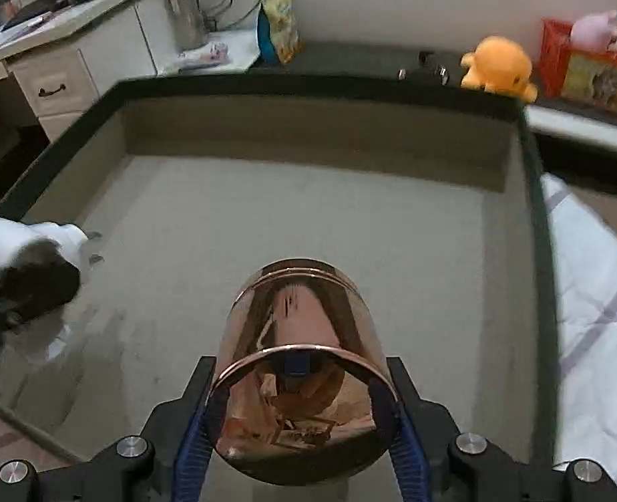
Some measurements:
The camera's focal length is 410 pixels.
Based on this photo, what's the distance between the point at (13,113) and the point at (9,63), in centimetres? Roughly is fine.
136 centimetres
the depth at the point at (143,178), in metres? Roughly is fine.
0.27 metres
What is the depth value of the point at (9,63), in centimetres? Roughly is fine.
83 centimetres
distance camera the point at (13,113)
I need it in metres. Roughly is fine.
1.84 metres
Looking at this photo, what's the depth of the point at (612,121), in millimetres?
783 millimetres
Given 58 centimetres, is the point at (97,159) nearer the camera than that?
yes
